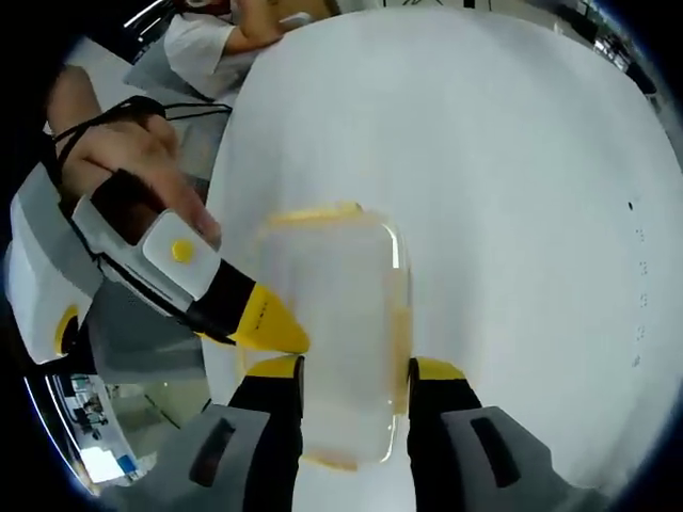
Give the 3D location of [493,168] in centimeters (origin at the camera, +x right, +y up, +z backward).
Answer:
(13.7, 8.7, -17.0)

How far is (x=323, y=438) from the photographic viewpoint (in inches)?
7.35

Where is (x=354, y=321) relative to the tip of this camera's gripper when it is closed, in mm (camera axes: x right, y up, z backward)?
(-6, 1, -65)

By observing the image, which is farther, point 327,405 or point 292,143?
point 292,143

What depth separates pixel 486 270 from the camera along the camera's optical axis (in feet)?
0.542

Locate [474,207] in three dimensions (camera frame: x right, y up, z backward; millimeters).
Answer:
(110, 46, -174)

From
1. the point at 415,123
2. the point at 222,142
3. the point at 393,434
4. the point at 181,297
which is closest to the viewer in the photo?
the point at 181,297

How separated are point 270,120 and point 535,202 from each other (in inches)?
13.14

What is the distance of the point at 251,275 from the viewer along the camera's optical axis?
0.759 feet

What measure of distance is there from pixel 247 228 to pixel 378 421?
24.9 centimetres

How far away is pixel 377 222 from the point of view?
0.648 ft

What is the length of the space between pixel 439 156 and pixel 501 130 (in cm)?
8.5

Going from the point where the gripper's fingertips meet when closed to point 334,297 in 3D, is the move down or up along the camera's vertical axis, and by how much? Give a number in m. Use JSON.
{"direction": "up", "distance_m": 0.022}

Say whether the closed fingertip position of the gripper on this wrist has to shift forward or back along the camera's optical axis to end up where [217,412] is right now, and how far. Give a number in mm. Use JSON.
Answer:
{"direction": "back", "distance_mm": 77}

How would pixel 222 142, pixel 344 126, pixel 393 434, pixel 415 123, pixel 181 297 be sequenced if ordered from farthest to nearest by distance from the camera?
pixel 222 142, pixel 344 126, pixel 415 123, pixel 393 434, pixel 181 297

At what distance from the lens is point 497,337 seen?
155 millimetres

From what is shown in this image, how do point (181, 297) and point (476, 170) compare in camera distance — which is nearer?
point (181, 297)

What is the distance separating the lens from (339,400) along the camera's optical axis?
18.8cm

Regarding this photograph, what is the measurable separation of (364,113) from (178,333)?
38.0 centimetres

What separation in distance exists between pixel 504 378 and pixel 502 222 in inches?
5.52

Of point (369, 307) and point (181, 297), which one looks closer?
point (181, 297)

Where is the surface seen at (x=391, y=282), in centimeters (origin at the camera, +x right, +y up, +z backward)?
(3.5, -1.9, -18.7)

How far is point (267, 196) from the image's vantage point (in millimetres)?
238

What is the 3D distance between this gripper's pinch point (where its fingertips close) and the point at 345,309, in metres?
0.071

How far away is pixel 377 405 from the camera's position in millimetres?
177

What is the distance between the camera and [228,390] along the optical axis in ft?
0.752

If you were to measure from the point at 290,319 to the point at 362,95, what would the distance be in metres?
0.256
